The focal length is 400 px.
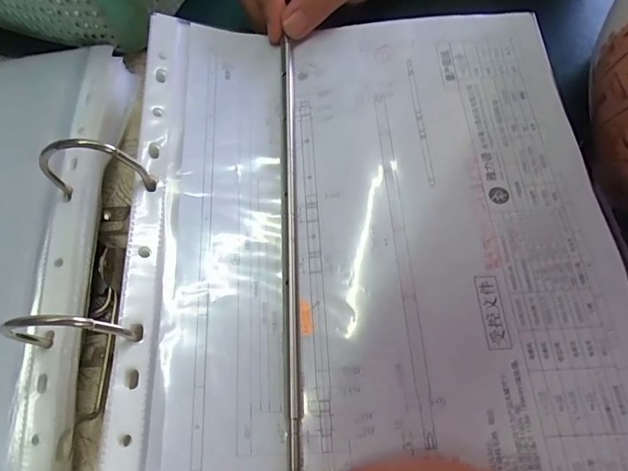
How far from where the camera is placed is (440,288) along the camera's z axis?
19.5cm

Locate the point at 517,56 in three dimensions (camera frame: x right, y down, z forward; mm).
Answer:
(120, -105, 255)

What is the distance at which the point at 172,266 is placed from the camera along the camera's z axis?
189 mm

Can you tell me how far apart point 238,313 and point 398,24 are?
201mm

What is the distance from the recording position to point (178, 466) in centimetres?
15.7

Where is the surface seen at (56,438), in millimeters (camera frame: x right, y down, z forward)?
(-111, 88, 162)

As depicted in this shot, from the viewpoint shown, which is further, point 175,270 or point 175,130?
point 175,130

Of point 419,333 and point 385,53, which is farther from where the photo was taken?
point 385,53

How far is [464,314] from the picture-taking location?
19.0 centimetres

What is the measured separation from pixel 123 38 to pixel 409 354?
26.7 centimetres

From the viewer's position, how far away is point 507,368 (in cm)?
18.0

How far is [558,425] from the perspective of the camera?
171 mm

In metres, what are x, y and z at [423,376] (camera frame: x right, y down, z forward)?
(0.048, 0.063, 0.178)

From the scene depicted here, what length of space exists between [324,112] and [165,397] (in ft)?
0.56

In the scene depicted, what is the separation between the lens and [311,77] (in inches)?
9.82

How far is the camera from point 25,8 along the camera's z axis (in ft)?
0.82

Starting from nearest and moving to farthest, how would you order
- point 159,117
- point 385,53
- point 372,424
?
point 372,424, point 159,117, point 385,53

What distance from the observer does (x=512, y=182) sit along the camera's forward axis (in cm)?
21.9

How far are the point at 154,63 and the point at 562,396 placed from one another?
10.43 inches

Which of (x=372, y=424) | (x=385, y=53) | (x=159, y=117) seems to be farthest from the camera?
(x=385, y=53)

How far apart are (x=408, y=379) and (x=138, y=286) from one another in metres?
0.13

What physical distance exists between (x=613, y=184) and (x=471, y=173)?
0.288 feet

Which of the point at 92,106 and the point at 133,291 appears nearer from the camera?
the point at 133,291
